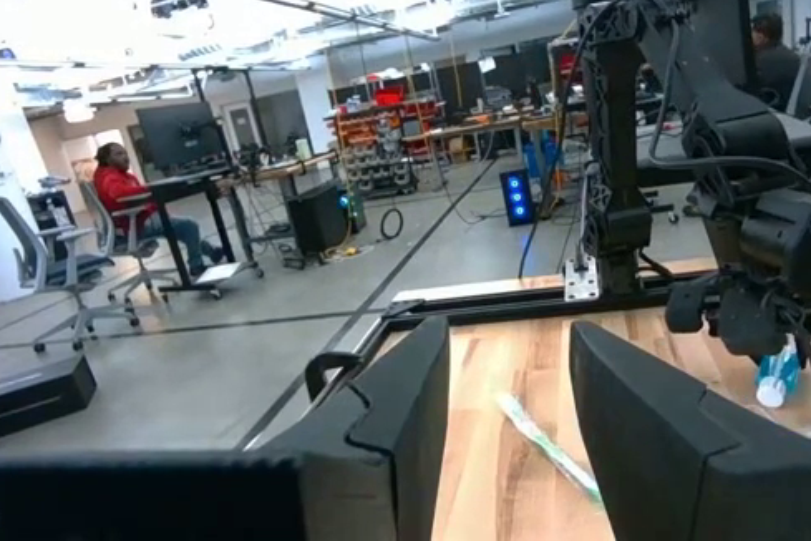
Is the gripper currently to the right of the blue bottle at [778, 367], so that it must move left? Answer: no
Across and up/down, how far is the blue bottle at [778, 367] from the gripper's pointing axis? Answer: right by 25.1 centimeters, down by 18.8 centimeters
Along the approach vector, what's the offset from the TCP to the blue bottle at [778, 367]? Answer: 28.4 centimeters
